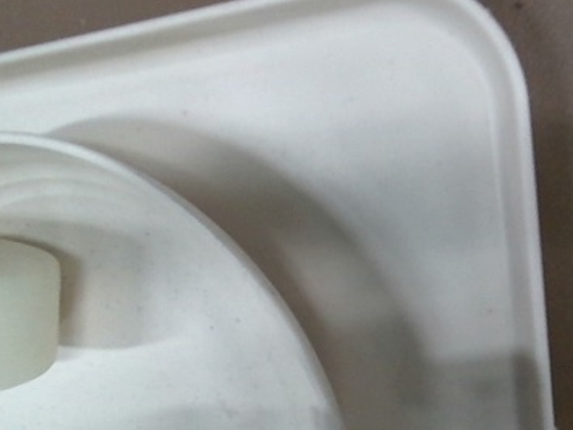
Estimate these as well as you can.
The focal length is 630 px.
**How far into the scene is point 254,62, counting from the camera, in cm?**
17 cm

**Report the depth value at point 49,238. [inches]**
8 in

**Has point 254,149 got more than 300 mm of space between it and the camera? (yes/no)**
no

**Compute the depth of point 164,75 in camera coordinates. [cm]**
18 cm

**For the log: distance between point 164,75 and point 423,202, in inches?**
3 in

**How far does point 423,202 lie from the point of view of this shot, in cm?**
15 cm

